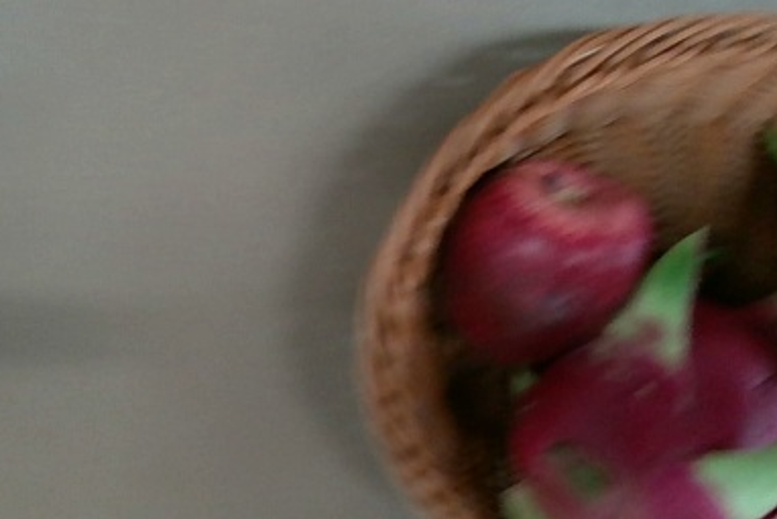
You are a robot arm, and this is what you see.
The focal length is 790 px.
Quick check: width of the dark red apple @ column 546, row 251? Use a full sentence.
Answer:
The physical width of the dark red apple @ column 546, row 251 comes out to 6.9 centimeters.
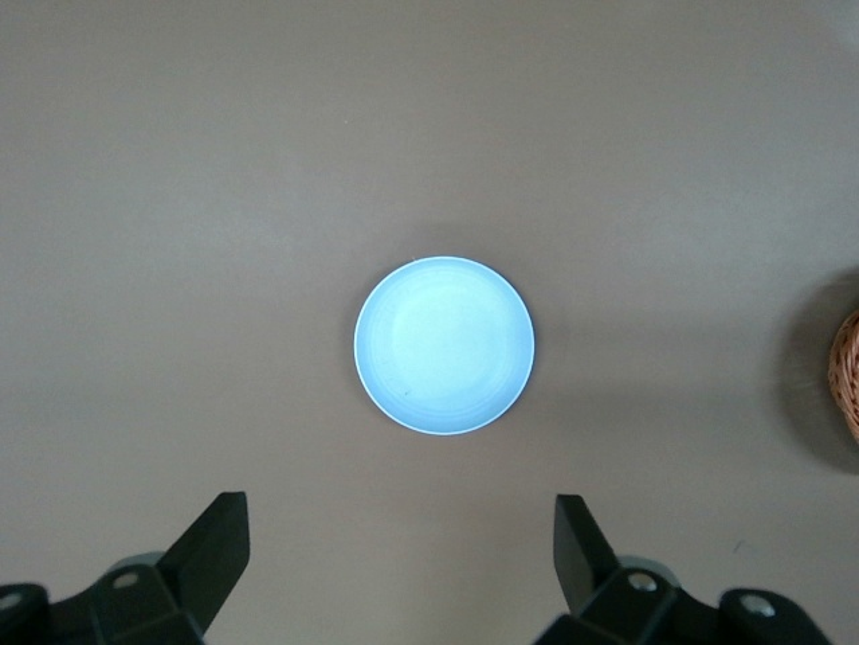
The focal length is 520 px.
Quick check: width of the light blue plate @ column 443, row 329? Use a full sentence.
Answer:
The physical width of the light blue plate @ column 443, row 329 comes out to 19.8 centimeters.
